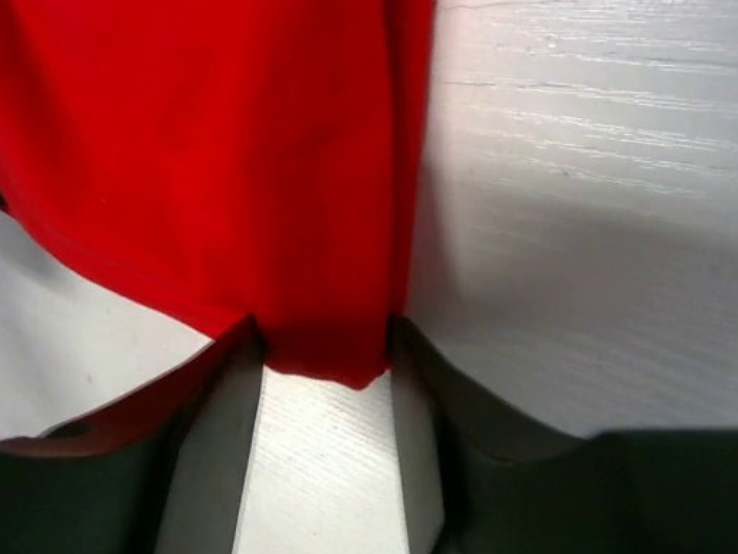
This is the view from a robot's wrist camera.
Question: I'm trying to figure out if point (272, 484) or point (179, 219) is closer to the camera. Which?
Answer: point (179, 219)

Question: I'm trying to figure out if point (322, 403) or point (407, 177) is closer to the camera. Which?
Answer: point (407, 177)

Question: I'm trying to figure out if point (494, 287) or point (652, 156) is closer to the camera. Which?
Answer: point (652, 156)

Question: What depth does the camera see point (563, 275) at?
Answer: 115 millimeters

